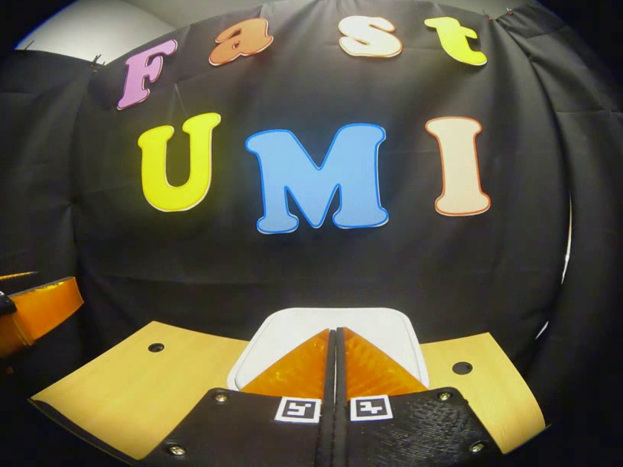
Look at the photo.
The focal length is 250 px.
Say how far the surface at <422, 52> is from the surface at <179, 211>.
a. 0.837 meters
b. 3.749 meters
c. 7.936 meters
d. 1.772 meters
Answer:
a. 0.837 meters
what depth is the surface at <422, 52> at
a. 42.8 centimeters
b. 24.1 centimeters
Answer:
a. 42.8 centimeters
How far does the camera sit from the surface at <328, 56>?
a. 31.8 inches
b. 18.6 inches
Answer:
b. 18.6 inches
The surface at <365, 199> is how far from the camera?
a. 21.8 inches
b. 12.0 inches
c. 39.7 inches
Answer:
a. 21.8 inches
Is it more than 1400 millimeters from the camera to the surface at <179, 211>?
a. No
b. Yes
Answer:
a. No
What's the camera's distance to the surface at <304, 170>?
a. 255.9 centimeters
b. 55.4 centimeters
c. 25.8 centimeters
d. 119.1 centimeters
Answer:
b. 55.4 centimeters
